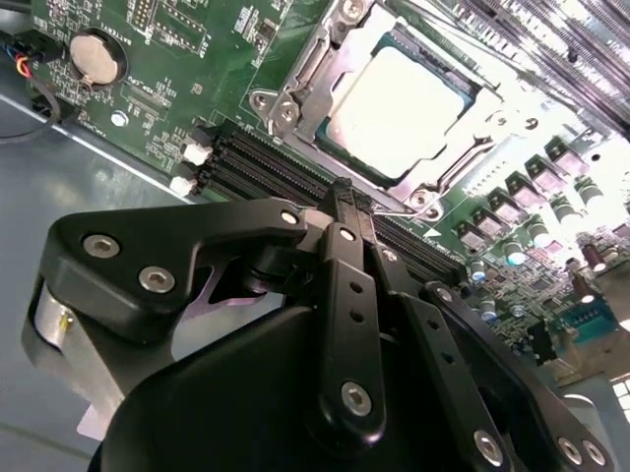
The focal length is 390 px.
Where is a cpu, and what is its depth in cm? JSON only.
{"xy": [405, 110], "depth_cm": 14.9}
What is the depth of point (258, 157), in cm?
17.9
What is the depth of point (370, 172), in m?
0.172
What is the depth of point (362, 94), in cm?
14.8
